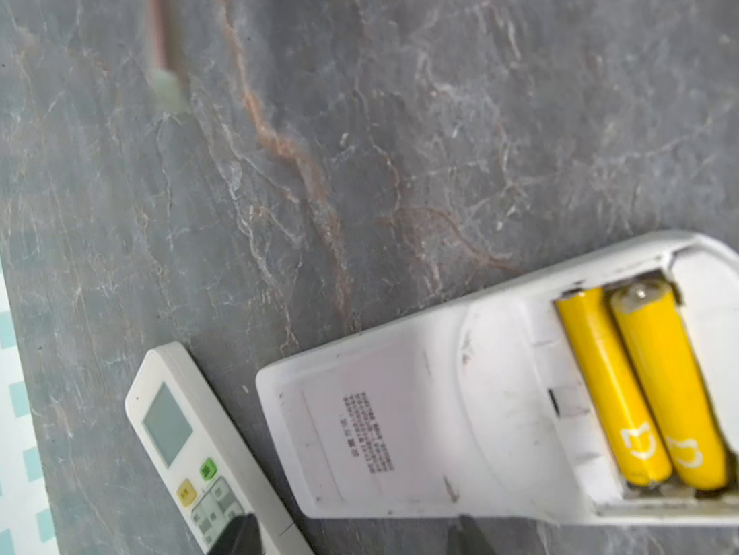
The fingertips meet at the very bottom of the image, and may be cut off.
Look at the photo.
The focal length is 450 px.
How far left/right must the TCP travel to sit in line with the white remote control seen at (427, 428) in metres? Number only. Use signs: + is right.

0.024

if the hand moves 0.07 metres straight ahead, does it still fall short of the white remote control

No

